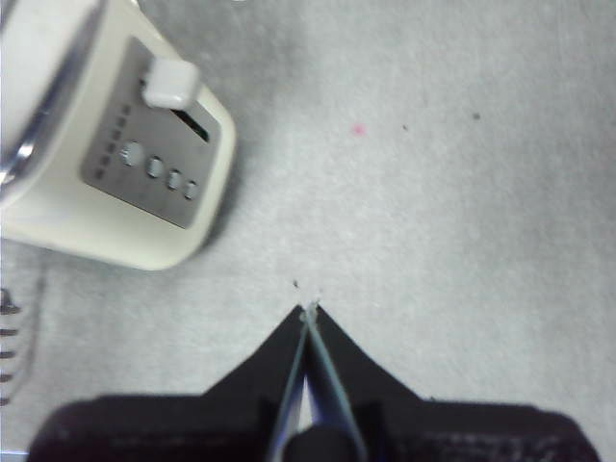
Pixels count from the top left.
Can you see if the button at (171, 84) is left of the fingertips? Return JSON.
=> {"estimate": true}
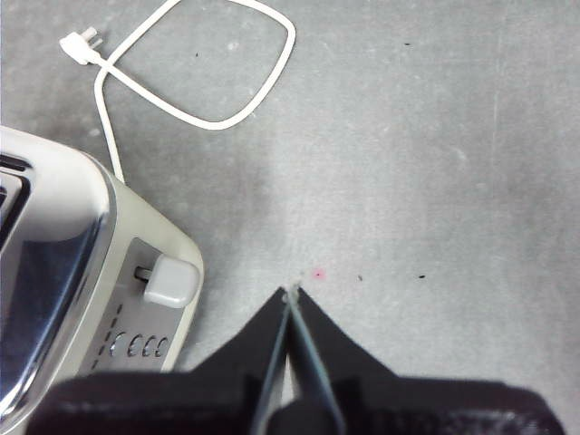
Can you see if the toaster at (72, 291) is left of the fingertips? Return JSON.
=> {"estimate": true}
